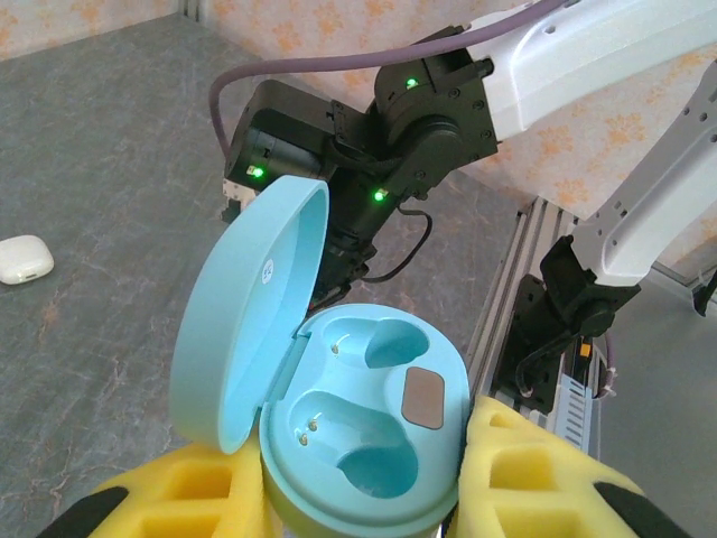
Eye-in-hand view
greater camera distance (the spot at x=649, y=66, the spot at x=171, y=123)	the spot at x=171, y=123
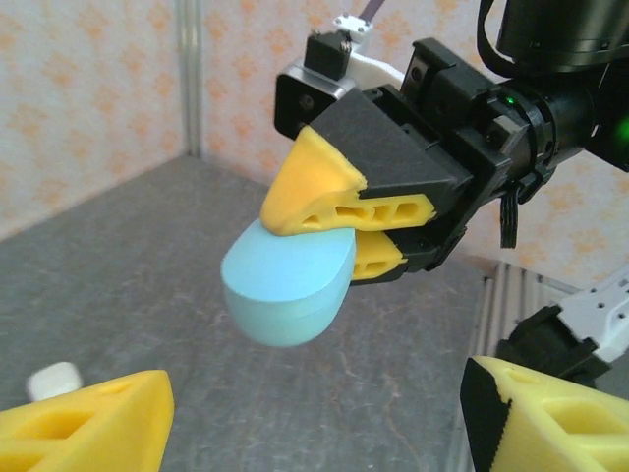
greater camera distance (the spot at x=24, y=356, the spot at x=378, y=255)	the spot at x=24, y=356
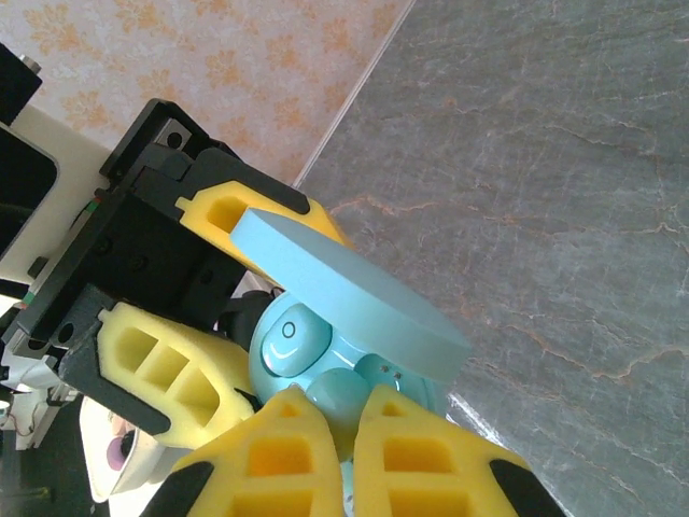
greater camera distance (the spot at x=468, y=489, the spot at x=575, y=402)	the spot at x=575, y=402
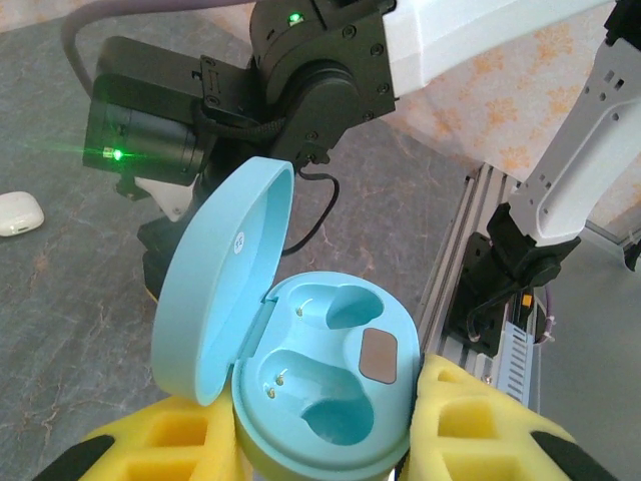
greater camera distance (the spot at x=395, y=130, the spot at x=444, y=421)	the spot at x=395, y=130
